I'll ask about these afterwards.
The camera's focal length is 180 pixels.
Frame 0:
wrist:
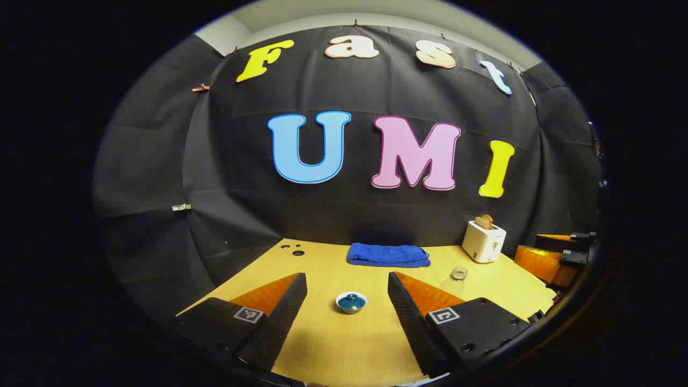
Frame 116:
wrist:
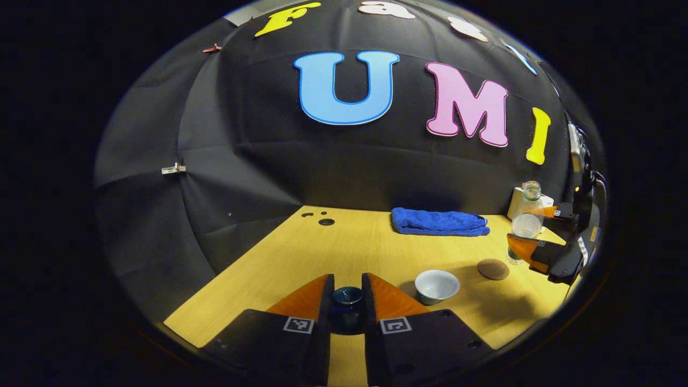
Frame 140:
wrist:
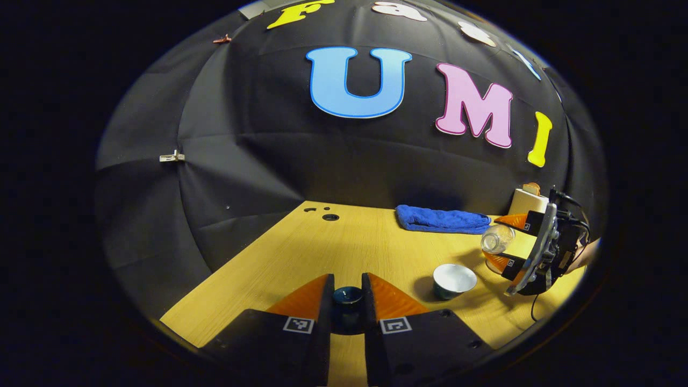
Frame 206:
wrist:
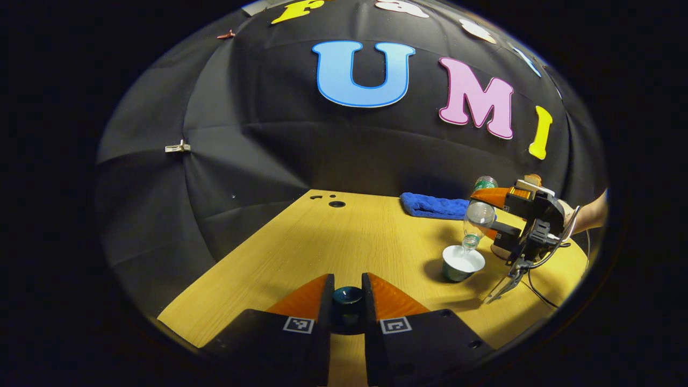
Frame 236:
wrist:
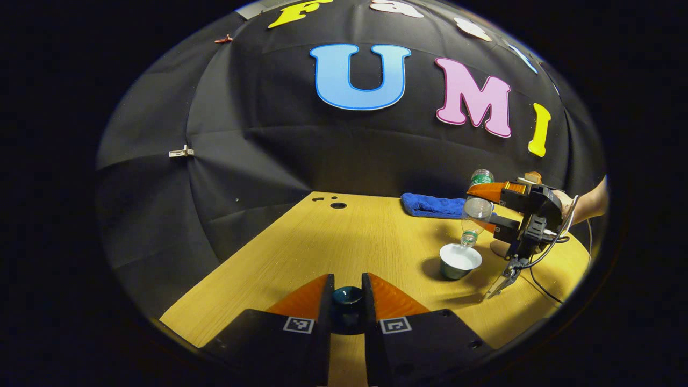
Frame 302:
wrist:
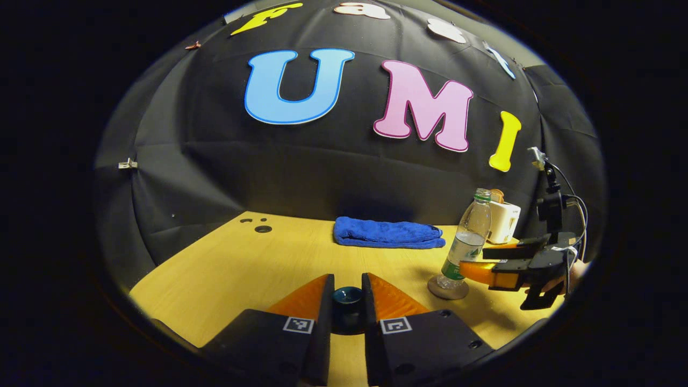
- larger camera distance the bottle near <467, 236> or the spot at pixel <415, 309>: the bottle near <467, 236>
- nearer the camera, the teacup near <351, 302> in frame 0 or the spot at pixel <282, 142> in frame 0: the teacup near <351, 302> in frame 0
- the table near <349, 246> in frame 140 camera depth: 41.1 centimetres
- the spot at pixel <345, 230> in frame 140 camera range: 50.6 centimetres
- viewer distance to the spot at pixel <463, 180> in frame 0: 63.7 centimetres
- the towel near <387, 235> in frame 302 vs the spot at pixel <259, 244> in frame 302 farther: the towel near <387, 235> in frame 302
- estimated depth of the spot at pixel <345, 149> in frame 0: 65.2 centimetres
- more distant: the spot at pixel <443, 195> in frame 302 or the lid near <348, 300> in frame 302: the spot at pixel <443, 195> in frame 302
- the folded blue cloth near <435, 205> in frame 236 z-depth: 59.0 centimetres
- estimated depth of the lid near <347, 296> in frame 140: 10.3 centimetres
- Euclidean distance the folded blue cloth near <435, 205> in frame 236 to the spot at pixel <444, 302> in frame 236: 46.8 centimetres
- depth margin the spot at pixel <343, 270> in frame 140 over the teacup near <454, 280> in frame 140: 8.5 centimetres
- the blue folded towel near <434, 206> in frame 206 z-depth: 56.8 centimetres
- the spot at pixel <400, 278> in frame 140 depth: 29.2 centimetres
